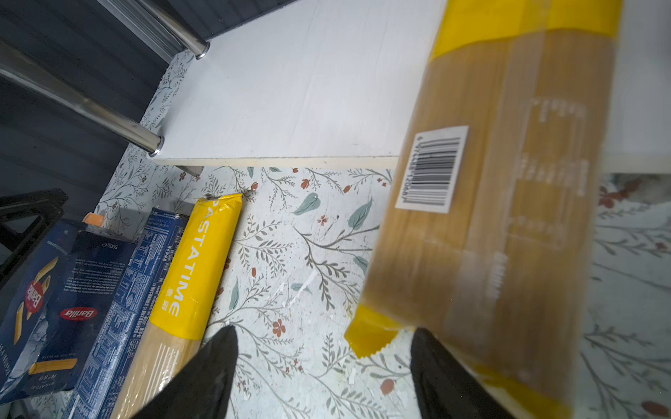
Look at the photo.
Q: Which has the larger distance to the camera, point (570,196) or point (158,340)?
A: Point (158,340)
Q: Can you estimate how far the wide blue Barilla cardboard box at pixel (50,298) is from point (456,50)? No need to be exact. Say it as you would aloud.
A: Forty-nine centimetres
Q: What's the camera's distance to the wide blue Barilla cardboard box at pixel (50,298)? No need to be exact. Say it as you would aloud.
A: Twenty-nine centimetres
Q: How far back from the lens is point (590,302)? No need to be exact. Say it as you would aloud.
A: Fifteen centimetres
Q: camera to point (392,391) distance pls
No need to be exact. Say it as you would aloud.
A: Seventeen centimetres
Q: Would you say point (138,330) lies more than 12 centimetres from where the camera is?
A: Yep
